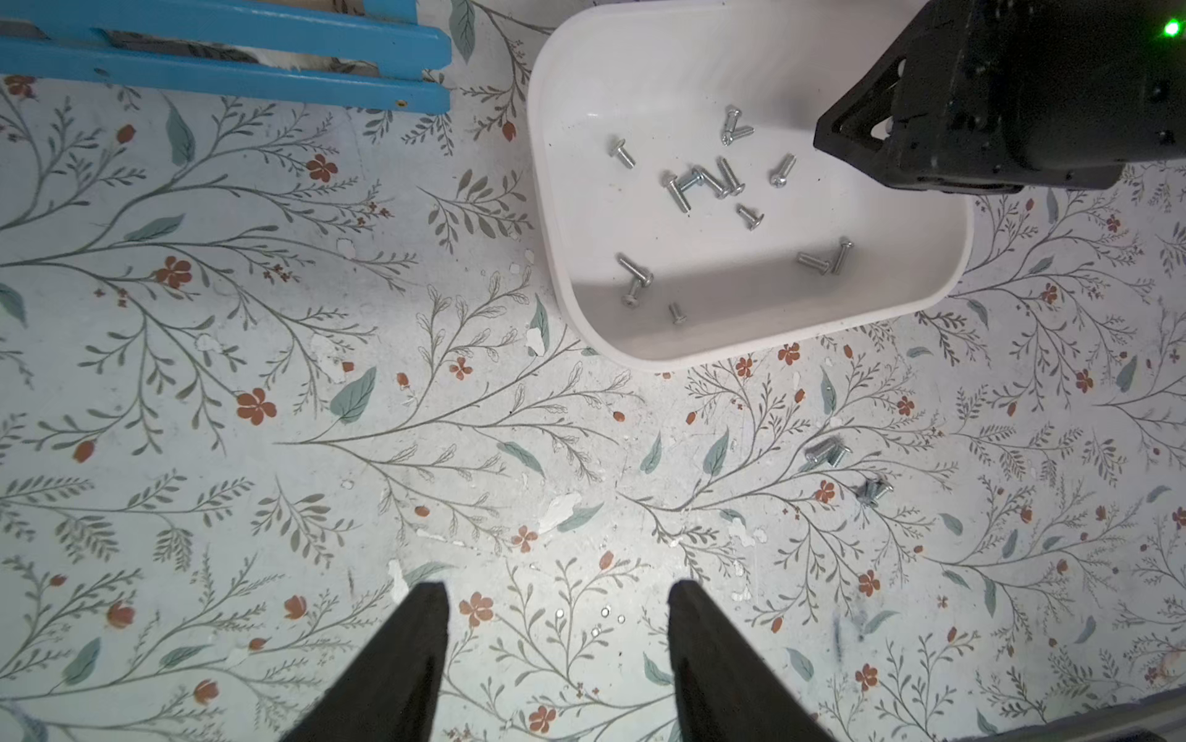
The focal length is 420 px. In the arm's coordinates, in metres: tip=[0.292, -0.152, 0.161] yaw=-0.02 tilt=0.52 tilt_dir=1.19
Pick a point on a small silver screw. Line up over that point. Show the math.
Small silver screw: pixel (780, 174)
Spot straight below the gripper: (515, 461)
Gap right in the picture ≈ 0.178 m
Gap up in the picture ≈ 0.176 m
Picture right, in the arm's axes = (cos(yaw), sin(yaw)) = (cos(-0.02), sin(-0.02)) = (1.000, -0.020)
Picture up, in the arm's axes = (-sin(yaw), cos(yaw)) = (0.020, 1.000)
Move = gap right × picture right + gap up × picture up = 0.178 × (1.000, -0.020) + 0.176 × (0.020, 1.000) = (0.182, 0.172) m
Target = tip + move = (0.292, -0.152) + (0.182, 0.172) = (0.474, 0.020) m
Length of the move = √(0.182² + 0.172²) = 0.250 m
Lined up to begin with (within 0.02 m)? 0.250 ≥ 0.02, so no
